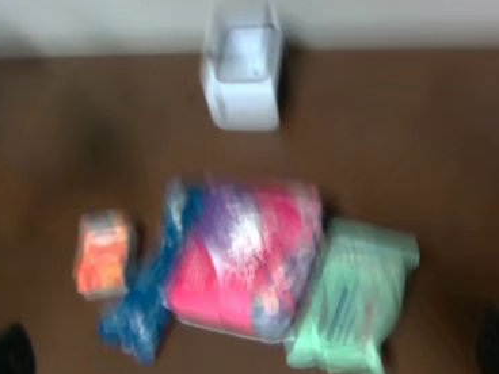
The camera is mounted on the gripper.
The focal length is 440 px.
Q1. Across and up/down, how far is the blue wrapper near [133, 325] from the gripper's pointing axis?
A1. 4 inches left and 8 inches down.

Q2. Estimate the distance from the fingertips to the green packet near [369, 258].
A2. 12 inches.

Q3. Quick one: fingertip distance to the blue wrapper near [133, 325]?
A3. 13 inches.

